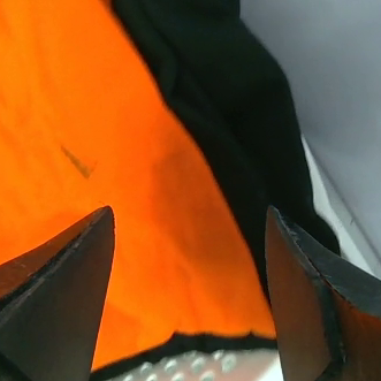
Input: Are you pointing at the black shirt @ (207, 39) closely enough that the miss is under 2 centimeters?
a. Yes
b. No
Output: b.
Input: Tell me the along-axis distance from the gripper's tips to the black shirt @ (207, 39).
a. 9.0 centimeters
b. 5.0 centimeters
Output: b.
